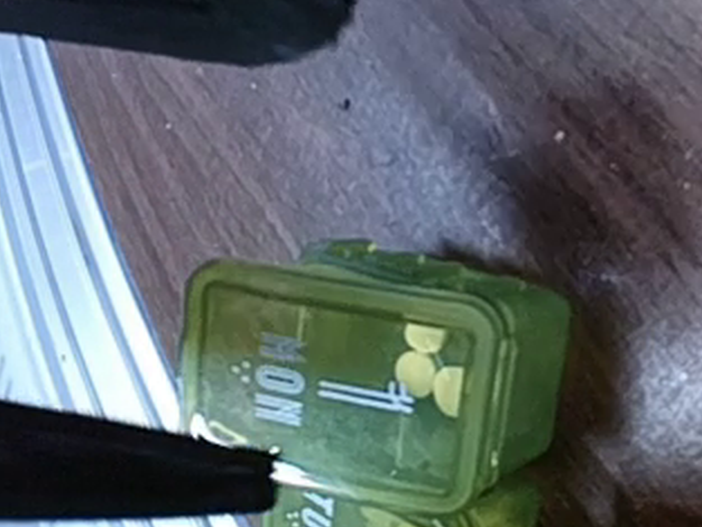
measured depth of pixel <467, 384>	8.7 cm.
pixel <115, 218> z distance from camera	20.7 cm.
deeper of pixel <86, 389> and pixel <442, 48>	Pixel <86, 389>.
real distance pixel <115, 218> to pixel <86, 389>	5.7 cm.
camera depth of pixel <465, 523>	9.3 cm.
